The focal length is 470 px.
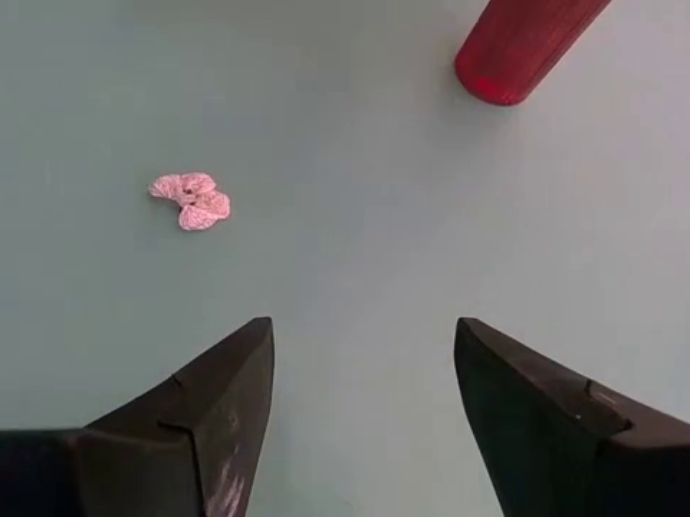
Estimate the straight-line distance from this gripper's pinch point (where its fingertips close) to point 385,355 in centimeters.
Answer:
10.6

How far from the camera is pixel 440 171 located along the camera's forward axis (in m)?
0.257

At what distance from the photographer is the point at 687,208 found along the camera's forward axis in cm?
28.9

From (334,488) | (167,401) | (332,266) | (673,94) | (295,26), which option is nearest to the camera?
(167,401)

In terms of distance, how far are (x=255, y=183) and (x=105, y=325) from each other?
94 millimetres

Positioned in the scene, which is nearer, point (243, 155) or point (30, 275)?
point (30, 275)

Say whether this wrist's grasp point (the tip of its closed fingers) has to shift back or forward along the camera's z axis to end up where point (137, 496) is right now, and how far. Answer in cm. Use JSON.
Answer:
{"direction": "back", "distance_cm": 6.6}

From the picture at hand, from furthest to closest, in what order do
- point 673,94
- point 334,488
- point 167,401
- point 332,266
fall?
point 673,94 → point 332,266 → point 334,488 → point 167,401

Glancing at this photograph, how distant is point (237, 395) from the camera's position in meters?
0.074

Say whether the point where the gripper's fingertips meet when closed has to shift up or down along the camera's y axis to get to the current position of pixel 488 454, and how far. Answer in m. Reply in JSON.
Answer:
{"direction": "down", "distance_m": 0.019}

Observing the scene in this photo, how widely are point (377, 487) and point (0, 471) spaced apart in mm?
180

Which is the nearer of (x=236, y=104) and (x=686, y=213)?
(x=236, y=104)

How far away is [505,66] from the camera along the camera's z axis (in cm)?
26.5

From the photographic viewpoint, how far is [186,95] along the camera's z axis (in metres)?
0.239

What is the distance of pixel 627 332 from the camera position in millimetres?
246

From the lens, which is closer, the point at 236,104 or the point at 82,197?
the point at 82,197

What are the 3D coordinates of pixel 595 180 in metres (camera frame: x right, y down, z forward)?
(0.148, -0.046, 0.280)

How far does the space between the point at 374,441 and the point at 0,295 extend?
167 millimetres

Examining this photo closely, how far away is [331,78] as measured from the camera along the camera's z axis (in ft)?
0.867

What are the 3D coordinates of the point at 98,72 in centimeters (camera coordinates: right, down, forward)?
(-12.7, -9.6, 23.2)

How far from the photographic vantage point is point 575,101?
302 millimetres

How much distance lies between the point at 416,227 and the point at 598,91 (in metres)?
0.175

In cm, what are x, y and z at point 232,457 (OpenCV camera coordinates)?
(-1.8, 3.2, 7.3)

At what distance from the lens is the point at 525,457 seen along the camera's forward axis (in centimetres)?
7.7

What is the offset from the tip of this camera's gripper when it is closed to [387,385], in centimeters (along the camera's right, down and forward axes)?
(1.3, 3.8, 9.7)

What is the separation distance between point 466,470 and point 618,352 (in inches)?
4.13

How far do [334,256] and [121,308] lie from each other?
0.320 ft
